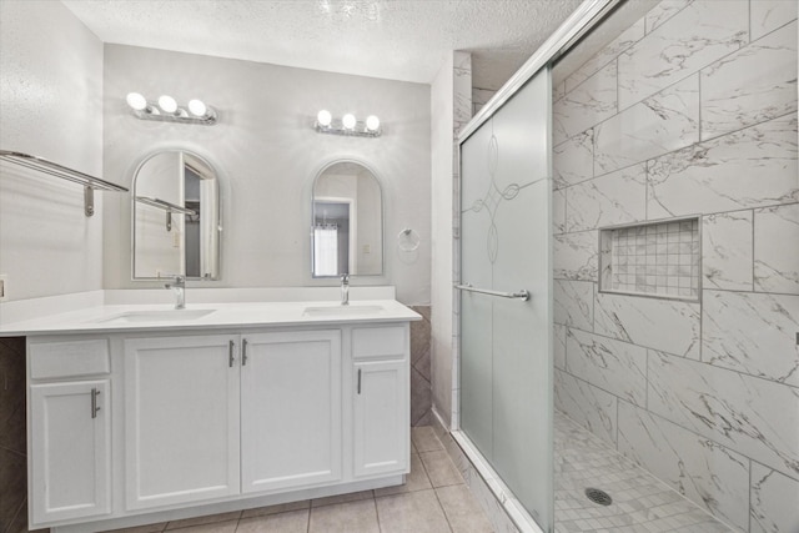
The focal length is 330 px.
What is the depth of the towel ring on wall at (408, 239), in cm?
225.0
